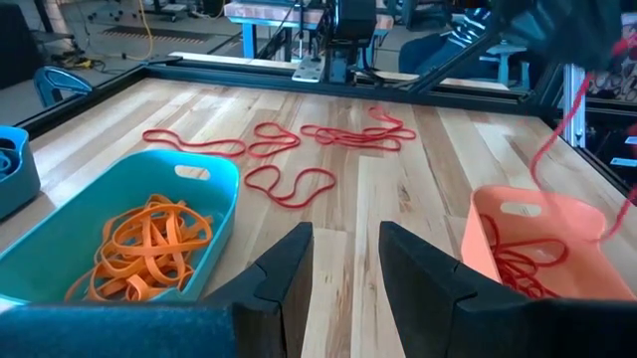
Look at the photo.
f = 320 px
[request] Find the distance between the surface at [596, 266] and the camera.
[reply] It's about 24.1 cm away.
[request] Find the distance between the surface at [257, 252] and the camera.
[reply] It's about 27.5 cm away.
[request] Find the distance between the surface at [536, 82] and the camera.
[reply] It's about 61.0 cm away.
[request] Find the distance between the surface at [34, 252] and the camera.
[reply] It's about 19.9 cm away.
